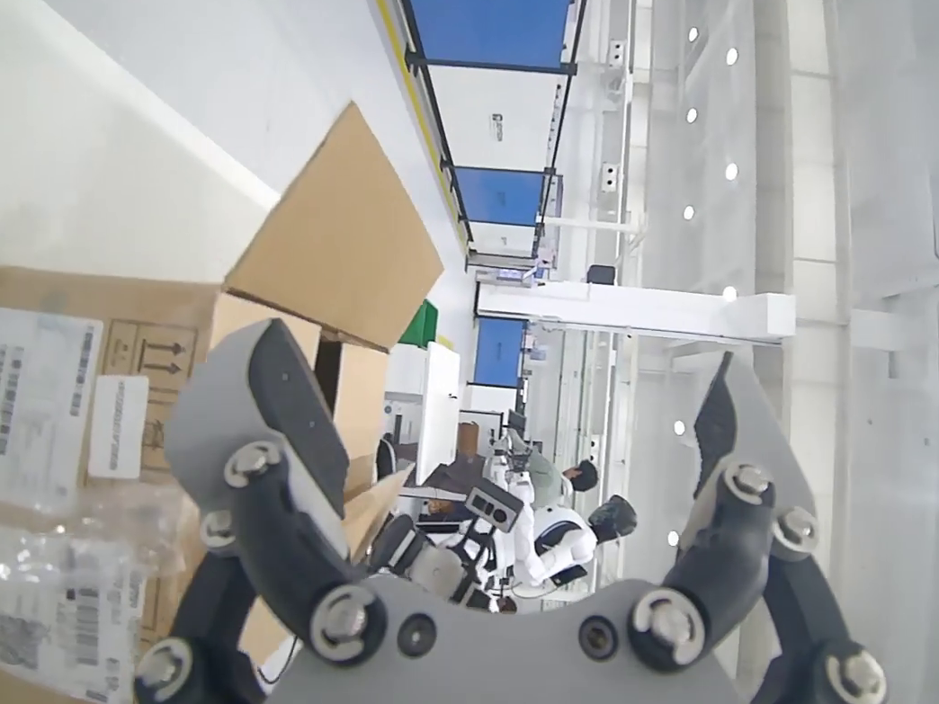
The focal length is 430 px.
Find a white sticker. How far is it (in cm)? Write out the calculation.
Pixel: (120, 397)
Edges: (114, 478), (121, 375)
Span in pixels = sqrt((121 - 114)^2 + (478 - 375)^2) = 103 px
True span: about 4.7 cm
Depth = focal length * true span / span in pixels = 430 * 4.7 / 103 = 19.6 cm
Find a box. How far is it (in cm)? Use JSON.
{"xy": [344, 262], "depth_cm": 31.7}
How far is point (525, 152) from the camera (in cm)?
383.5
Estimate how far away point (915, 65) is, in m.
3.832
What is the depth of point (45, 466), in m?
0.187
